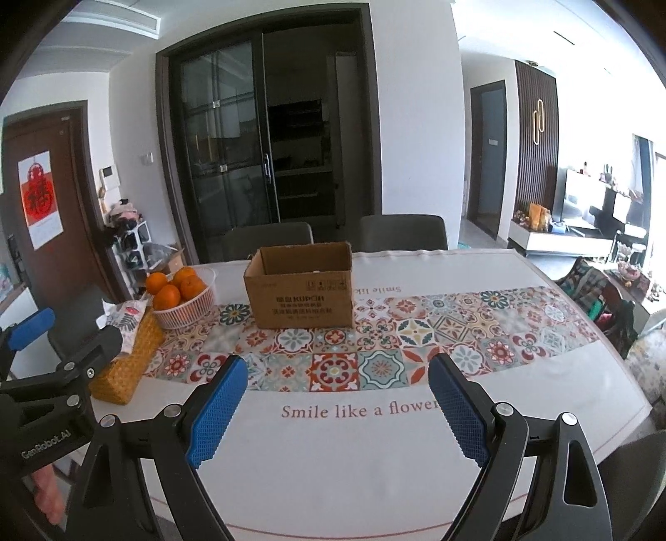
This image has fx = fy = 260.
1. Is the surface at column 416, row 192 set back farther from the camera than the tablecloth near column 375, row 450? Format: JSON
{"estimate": true}
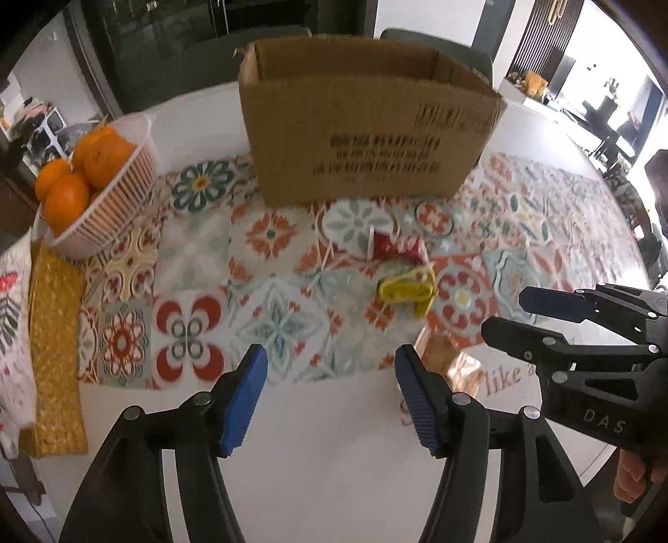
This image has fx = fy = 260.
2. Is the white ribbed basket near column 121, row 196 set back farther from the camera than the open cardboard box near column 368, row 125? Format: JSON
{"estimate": true}
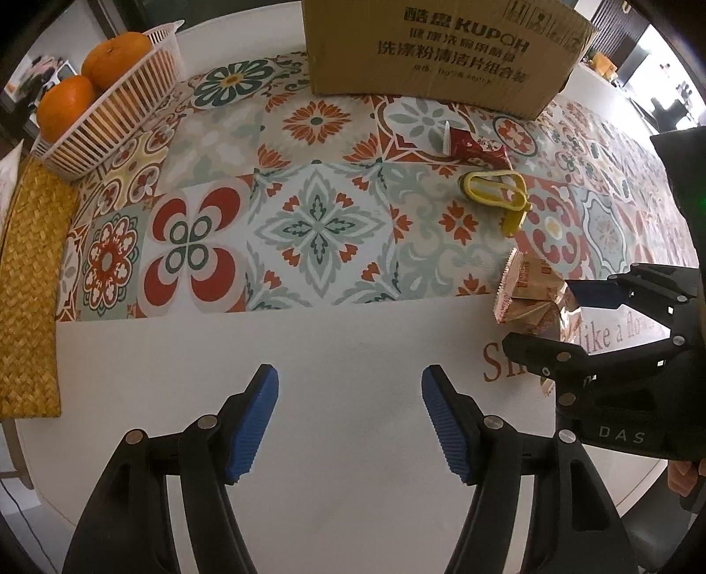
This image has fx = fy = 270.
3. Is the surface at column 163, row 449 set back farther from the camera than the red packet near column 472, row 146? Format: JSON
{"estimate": false}
